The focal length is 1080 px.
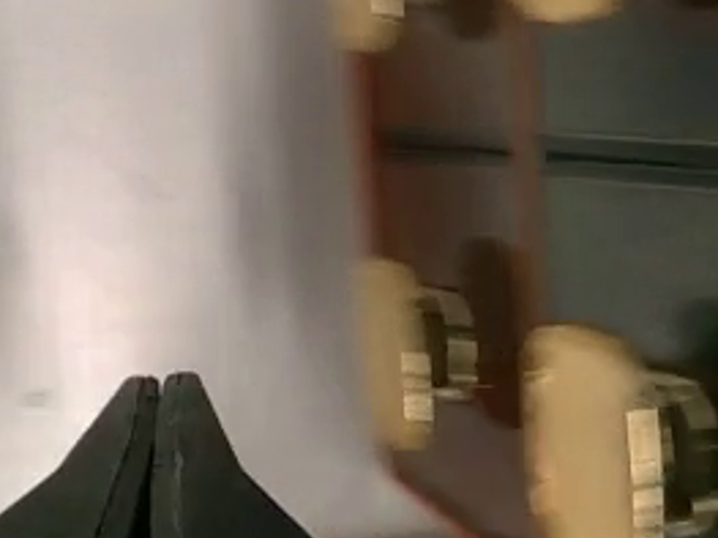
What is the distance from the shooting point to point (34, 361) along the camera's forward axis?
0.235 metres

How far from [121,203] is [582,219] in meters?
0.107

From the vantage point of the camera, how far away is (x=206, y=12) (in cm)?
23.9

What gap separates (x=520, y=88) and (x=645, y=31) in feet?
0.112

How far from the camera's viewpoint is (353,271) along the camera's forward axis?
26.1 centimetres

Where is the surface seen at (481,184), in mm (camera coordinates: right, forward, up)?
(22, 204, 16)

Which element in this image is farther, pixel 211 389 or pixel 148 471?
pixel 211 389

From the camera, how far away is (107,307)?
240 millimetres

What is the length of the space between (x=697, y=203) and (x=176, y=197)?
124 mm

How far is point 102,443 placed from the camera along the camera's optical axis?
11.2 centimetres

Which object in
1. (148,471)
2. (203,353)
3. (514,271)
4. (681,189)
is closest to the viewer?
(148,471)

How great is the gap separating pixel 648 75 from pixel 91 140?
0.124m

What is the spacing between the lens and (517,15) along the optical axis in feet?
0.610

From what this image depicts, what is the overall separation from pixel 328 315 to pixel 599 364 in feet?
0.372

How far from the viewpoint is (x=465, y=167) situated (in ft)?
0.685

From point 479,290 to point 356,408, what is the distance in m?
0.067

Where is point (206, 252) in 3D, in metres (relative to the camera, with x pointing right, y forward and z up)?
(-0.035, 0.247, 0.004)

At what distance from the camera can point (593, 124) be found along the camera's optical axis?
172 mm

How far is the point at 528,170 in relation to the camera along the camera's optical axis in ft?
0.626

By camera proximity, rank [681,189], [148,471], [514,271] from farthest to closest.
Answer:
[514,271]
[681,189]
[148,471]

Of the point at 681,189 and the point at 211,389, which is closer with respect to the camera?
the point at 681,189

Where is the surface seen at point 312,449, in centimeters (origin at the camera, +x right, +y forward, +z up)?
(-1.2, 26.3, -4.4)
